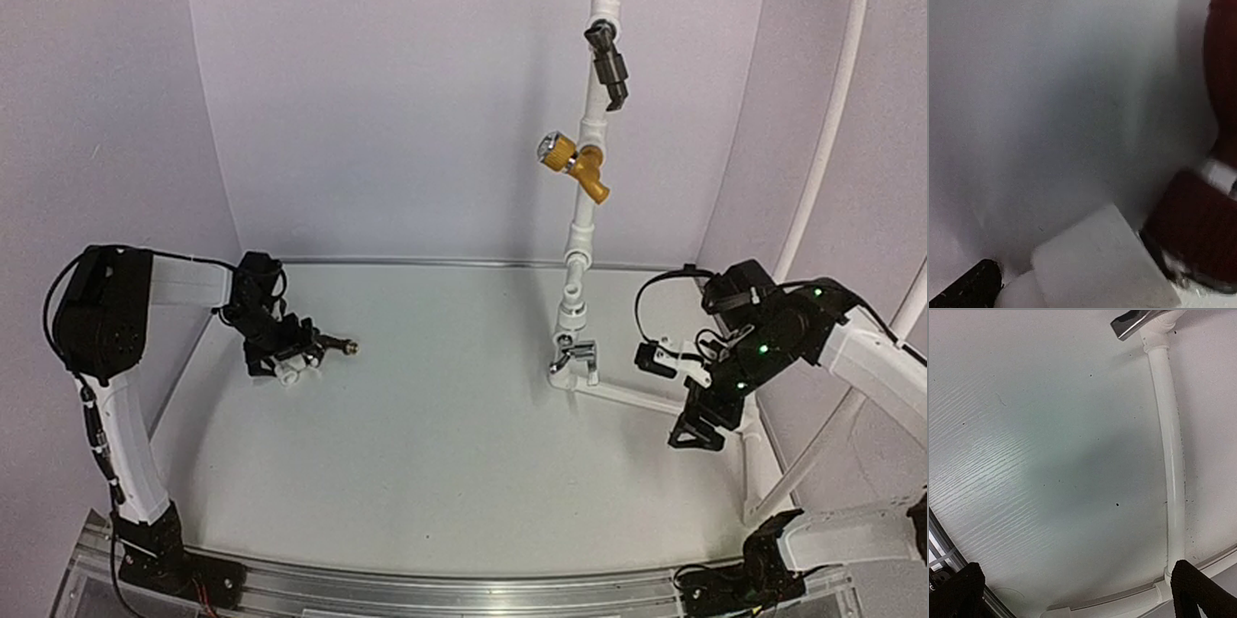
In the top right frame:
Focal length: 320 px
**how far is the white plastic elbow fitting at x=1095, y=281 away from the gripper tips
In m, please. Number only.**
0.025

